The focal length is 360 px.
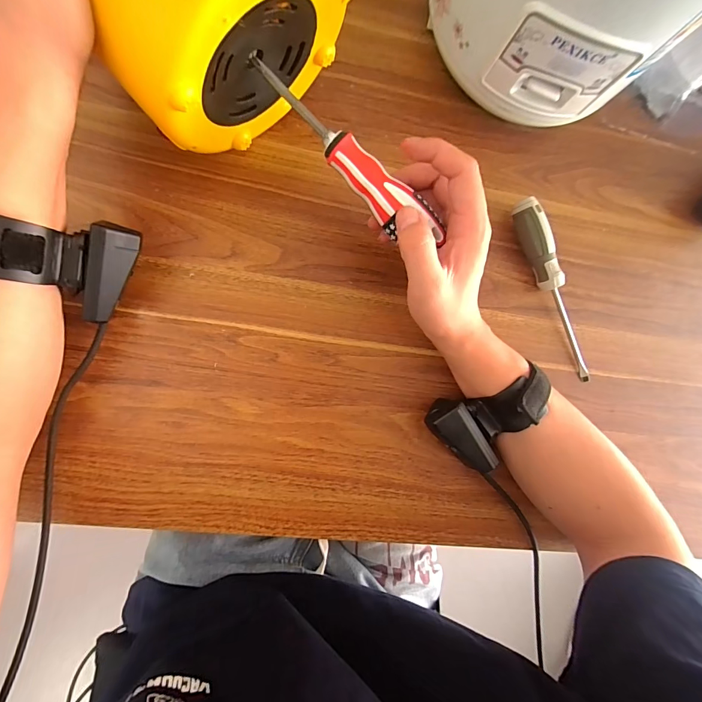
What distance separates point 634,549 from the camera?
0.891ft

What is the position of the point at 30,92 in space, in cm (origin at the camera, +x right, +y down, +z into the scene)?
(-16.9, -13.7, 19.3)

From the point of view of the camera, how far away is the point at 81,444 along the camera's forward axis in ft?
0.960

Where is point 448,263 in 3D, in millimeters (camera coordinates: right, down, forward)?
(68, -61, 254)

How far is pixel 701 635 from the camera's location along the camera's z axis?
21.7 cm

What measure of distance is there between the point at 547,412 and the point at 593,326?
0.142 metres

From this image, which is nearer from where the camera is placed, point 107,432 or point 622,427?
point 107,432

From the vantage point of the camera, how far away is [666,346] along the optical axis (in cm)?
38.3

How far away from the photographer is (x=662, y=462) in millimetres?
377

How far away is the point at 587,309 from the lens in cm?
37.1

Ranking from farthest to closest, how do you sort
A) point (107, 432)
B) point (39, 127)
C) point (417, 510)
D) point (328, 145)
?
point (417, 510) > point (107, 432) > point (328, 145) > point (39, 127)

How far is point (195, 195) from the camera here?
311 millimetres

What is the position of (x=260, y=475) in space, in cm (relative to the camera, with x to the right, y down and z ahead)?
(-7.8, 10.7, 31.1)

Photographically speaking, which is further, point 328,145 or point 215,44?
point 328,145

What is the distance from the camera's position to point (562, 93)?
0.983ft

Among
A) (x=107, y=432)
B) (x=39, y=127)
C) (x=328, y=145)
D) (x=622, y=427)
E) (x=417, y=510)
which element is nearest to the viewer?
(x=39, y=127)

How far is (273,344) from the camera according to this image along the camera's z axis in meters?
0.318

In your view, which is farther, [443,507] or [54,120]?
[443,507]

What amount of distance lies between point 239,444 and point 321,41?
0.319m

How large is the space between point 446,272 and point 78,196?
0.975 feet

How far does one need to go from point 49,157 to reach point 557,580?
19.66 inches

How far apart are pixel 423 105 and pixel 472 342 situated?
239 mm

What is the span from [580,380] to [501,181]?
0.213 meters
